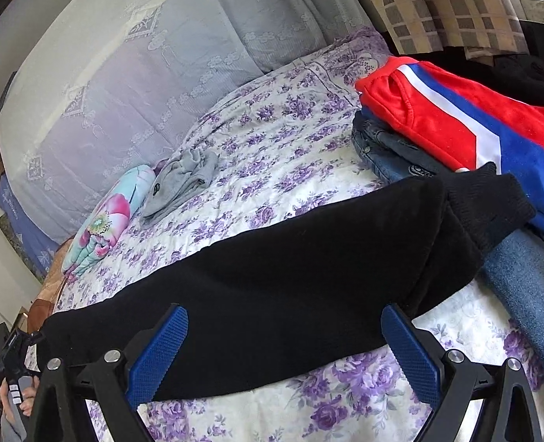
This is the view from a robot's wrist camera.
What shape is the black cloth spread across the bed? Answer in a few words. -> Long, narrow and slightly curved
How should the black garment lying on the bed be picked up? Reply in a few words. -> Pinch the fabric and lift gently
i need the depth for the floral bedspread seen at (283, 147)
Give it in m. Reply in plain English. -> The distance from the camera to the floral bedspread seen at (283, 147) is 0.494 meters.
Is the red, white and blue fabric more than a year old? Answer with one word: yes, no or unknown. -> Unknown
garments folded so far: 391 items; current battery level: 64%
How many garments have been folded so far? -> So far, 391 items have been folded.
